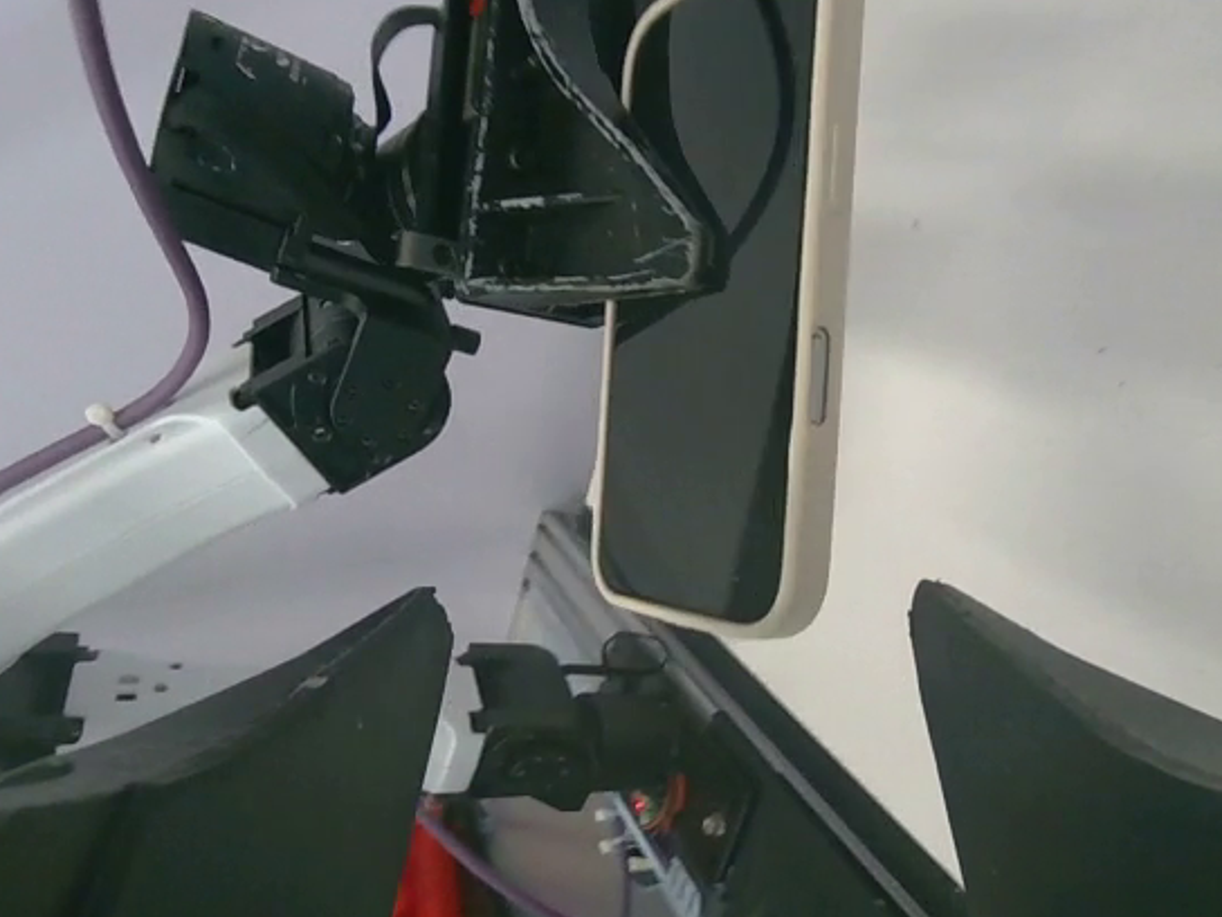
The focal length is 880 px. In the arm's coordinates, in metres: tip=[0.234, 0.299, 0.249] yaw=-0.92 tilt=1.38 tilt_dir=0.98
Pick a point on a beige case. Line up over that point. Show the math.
Beige case: pixel (827, 185)
Where the gripper would land: (817, 618)
Gap right in the image ≈ 0.021 m
Gap up in the image ≈ 0.079 m
Image right, in the arm's axes = (cos(yaw), sin(yaw)) = (cos(-0.92), sin(-0.92)) = (0.606, -0.796)
Image up, in the arm's axes = (-sin(yaw), cos(yaw)) = (0.796, 0.606)
Move = gap right × image right + gap up × image up = 0.021 × (0.606, -0.796) + 0.079 × (0.796, 0.606) = (0.076, 0.031) m
Goal = tip + move = (0.234, 0.299) + (0.076, 0.031) = (0.310, 0.330) m
Length of the move = √(0.076² + 0.031²) = 0.082 m
Already lined up (within 0.02 m)? 0.082 ≥ 0.02, so no
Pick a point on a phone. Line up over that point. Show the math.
Phone: pixel (713, 493)
Where the gripper would land: (817, 618)
Gap right in the image ≈ -0.021 m
Gap up in the image ≈ 0.030 m
Image right, in the arm's axes = (cos(yaw), sin(yaw)) = (cos(-0.92), sin(-0.92)) = (0.606, -0.796)
Image up, in the arm's axes = (-sin(yaw), cos(yaw)) = (0.796, 0.606)
Move = gap right × image right + gap up × image up = -0.021 × (0.606, -0.796) + 0.030 × (0.796, 0.606) = (0.011, 0.035) m
Goal = tip + move = (0.234, 0.299) + (0.011, 0.035) = (0.245, 0.334) m
Length of the move = √(0.011² + 0.035²) = 0.037 m
Already lined up (within 0.02 m)? 0.037 ≥ 0.02, so no
